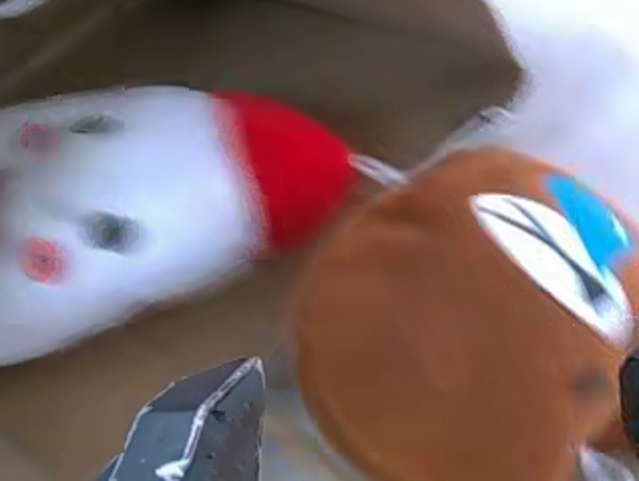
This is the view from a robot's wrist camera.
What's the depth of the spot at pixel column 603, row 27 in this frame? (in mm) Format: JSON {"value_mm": 254}
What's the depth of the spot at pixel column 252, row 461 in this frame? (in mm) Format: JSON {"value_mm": 96}
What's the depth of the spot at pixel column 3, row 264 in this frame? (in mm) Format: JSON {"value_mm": 168}
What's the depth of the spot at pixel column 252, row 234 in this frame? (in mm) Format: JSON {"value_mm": 182}
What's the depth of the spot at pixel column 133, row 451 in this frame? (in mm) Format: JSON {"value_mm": 73}
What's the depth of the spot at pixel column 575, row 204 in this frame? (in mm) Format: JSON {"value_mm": 164}
